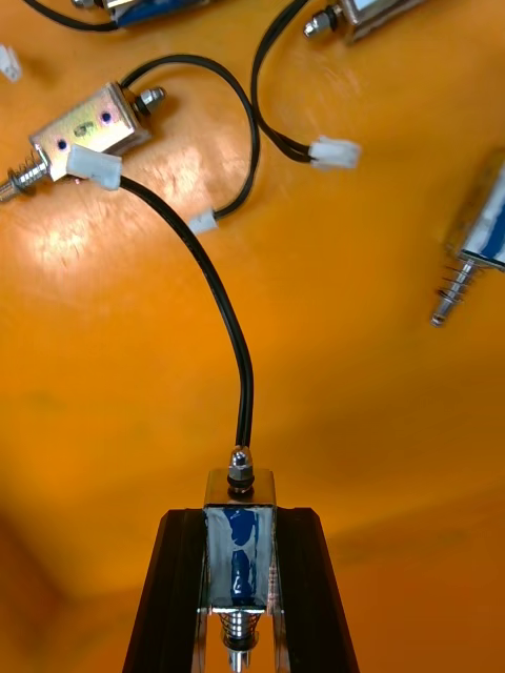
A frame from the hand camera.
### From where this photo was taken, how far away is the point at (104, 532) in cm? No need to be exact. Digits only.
18

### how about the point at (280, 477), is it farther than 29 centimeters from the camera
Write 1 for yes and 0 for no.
0

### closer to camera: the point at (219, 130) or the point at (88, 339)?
point at (219, 130)

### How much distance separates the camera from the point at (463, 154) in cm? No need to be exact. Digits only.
12

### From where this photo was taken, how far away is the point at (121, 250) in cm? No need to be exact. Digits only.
14

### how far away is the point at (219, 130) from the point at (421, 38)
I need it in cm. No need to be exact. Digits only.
6

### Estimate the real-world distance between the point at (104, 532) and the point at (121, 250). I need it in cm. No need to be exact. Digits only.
13

